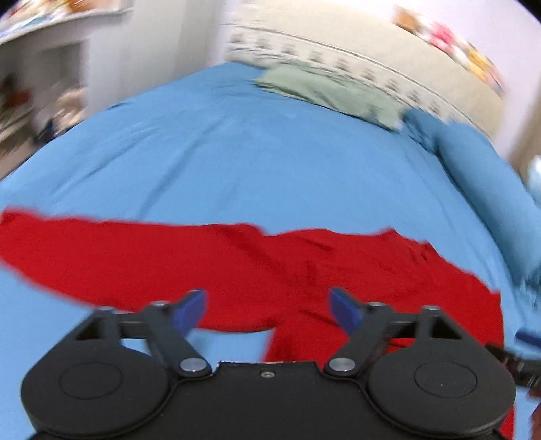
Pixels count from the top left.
Q: What's the camera depth reading for the blue bed sheet at x=236, y=152?
a. 2071 millimeters
b. 482 millimeters
c. 999 millimeters
A: b
Q: which one closer to camera, the point at x=209, y=280 or the point at x=194, y=92?
a. the point at x=209, y=280
b. the point at x=194, y=92
A: a
Q: Find the real distance, not the image one, between the red shirt at x=256, y=260 and the point at x=95, y=174.
a. 158 millimeters
b. 312 millimeters
A: b
Q: At what distance from the camera does the point at x=98, y=283 appear?
a. 110 millimeters
b. 219 millimeters
A: b
Q: Checking: how far is the blue bed sheet at x=236, y=152 from the point at x=476, y=194?
a. 748 millimeters
b. 430 millimeters
c. 247 millimeters
A: a
